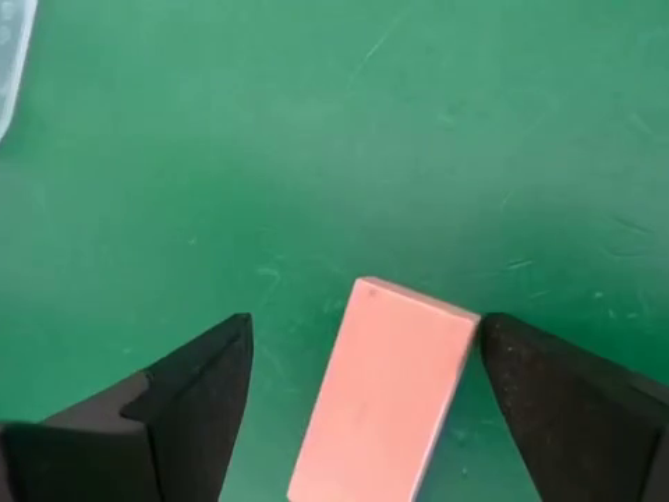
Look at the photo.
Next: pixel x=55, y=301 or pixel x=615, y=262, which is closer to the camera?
pixel x=615, y=262

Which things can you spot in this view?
A peach-coloured rectangular block, two dark gripper fingers, and the edge of something clear or whitish.

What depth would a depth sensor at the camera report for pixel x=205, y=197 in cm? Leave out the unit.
14.2

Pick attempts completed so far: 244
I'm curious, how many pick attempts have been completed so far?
So far, 244 pick attempts have been completed.

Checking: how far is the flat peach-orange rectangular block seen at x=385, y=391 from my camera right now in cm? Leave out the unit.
10.8

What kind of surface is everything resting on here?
It's a smooth green surface with light scratches and scuff marks.

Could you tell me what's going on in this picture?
Two dark gripper fingers are on either side of a peach-coloured rectangular block on a scuffed green surface.

